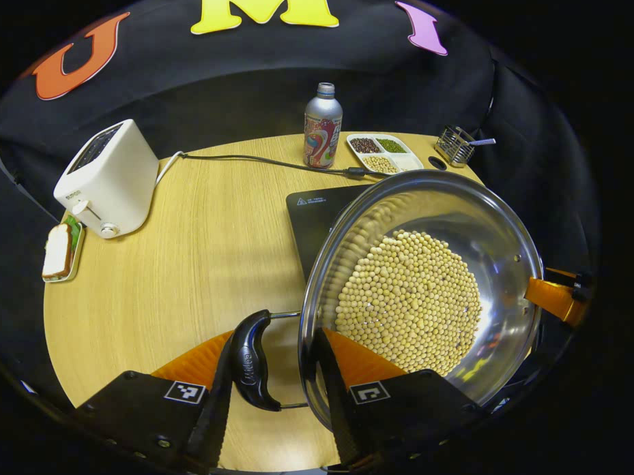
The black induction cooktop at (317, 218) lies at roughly 10.9 inches from the camera.
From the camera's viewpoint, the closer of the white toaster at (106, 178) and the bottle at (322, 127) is the white toaster.
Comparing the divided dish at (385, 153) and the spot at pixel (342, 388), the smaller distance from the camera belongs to the spot at pixel (342, 388).
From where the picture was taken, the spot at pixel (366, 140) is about 17.3 inches away.
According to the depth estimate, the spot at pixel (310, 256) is 10.0 inches from the camera.
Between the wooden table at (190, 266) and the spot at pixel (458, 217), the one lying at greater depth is the wooden table at (190, 266).
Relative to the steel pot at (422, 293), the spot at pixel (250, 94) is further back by 7.0 inches.
